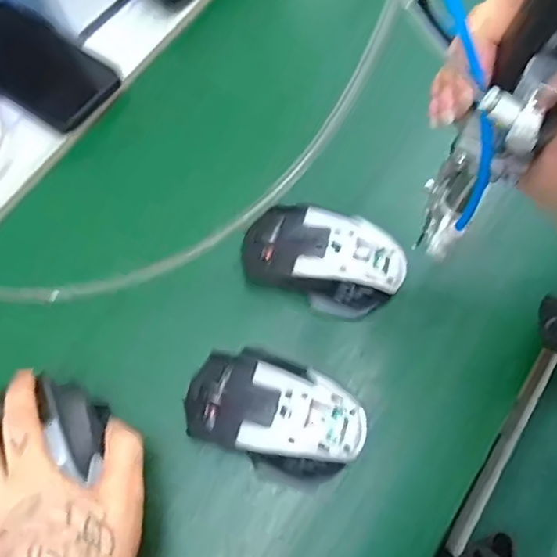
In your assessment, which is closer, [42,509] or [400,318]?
[42,509]

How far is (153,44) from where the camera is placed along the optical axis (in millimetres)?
523

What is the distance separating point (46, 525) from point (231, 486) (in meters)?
0.126

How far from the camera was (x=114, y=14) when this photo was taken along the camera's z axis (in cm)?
52.1

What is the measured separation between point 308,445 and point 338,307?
0.105 m

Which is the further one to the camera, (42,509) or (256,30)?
(256,30)

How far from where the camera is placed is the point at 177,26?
1.751ft

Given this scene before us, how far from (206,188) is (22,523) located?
1.382 ft

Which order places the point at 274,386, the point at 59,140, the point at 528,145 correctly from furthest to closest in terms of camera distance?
the point at 59,140
the point at 274,386
the point at 528,145

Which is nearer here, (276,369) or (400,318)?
(276,369)

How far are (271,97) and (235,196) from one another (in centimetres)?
11.4

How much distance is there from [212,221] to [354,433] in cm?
34.6

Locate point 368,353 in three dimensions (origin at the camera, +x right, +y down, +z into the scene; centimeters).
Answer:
(6.8, 5.7, 44.3)

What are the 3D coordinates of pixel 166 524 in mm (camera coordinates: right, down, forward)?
(-73, 160, 380)

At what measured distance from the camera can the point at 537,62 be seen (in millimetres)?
211

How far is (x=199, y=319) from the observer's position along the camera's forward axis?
1.424ft

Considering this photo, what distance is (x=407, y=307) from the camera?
438mm

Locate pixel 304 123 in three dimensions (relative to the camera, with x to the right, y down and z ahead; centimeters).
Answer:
(2.8, -16.6, 62.7)

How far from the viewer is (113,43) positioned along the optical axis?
1.684 ft

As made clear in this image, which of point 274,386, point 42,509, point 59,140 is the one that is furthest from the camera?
point 59,140

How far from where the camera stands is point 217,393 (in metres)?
0.372

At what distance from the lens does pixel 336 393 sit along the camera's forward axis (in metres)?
0.386

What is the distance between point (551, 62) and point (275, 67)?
1.406 ft
